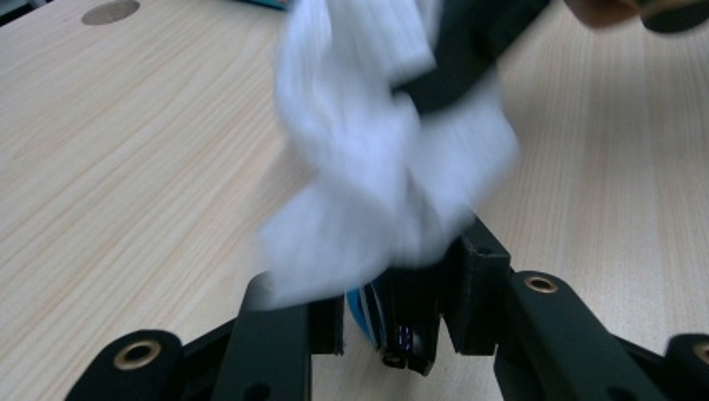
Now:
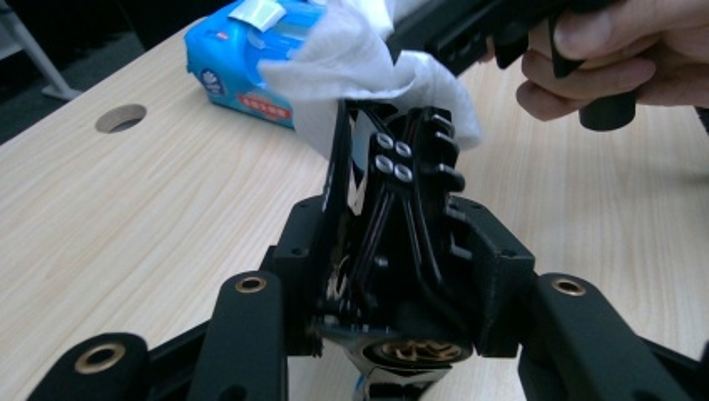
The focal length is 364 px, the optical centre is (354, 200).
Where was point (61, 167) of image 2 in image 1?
[40, 57]
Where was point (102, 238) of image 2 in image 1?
[82, 119]
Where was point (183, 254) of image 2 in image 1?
[174, 133]
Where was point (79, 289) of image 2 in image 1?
[51, 169]
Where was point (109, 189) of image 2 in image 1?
[93, 75]
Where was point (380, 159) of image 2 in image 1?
moved
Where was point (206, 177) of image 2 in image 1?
[205, 61]
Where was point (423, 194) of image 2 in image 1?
moved
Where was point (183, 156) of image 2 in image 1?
[179, 43]
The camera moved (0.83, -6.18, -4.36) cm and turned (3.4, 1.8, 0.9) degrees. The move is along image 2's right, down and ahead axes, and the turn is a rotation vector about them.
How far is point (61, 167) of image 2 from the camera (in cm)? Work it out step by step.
Match in image 1: (40, 57)
Lens distortion: small
Without the rotation = (40, 57) rotated by (-3.4, -1.8, -0.9) degrees = (24, 83)
Parallax in y = 83 − 167 = -84 px
Pixels from centre = 83 − 200 = -117 px
Depth = (focal length × move down − pixels from centre × move ahead) ÷ parallax = (364 × (-6.18) − (-117) × (-4.36)) ÷ (-84) = (-2249.52 − 510.12) ÷ (-84) = -2759.64 ÷ (-84) = 32.9 cm
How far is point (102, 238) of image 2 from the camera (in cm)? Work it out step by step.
Match in image 1: (82, 119)
Lens distortion: small
Without the rotation = (82, 119) rotated by (-3.4, -1.8, -0.9) degrees = (66, 144)
Parallax in y = 144 − 238 = -94 px
Pixels from centre = 144 − 200 = -56 px
Depth = (focal length × move down − pixels from centre × move ahead) ÷ parallax = (364 × (-6.18) − (-56) × (-4.36)) ÷ (-94) = (-2249.52 − 244.16) ÷ (-94) = -2493.68 ÷ (-94) = 26.5 cm
